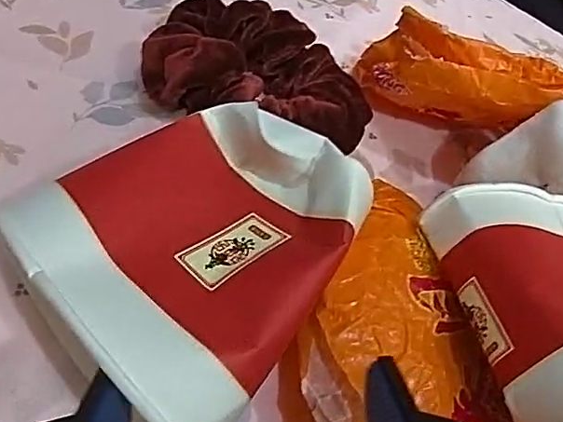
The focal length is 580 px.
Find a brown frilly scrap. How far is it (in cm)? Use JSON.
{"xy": [215, 50], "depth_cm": 19.7}
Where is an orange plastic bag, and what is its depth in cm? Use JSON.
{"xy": [432, 71], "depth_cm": 19.6}
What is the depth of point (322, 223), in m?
0.14
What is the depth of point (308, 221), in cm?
14.7
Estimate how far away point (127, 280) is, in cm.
12.9
